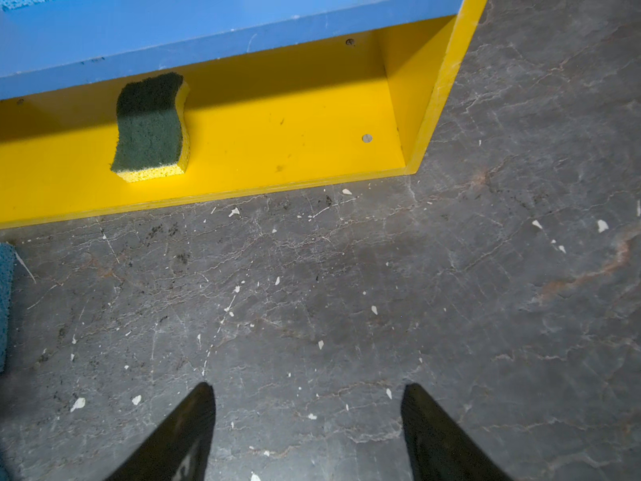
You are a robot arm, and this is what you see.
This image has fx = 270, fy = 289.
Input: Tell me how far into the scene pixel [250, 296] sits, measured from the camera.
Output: 235mm or so.
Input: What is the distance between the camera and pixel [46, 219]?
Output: Approximately 271mm.
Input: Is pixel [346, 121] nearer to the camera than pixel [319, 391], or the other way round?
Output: Pixel [319, 391].
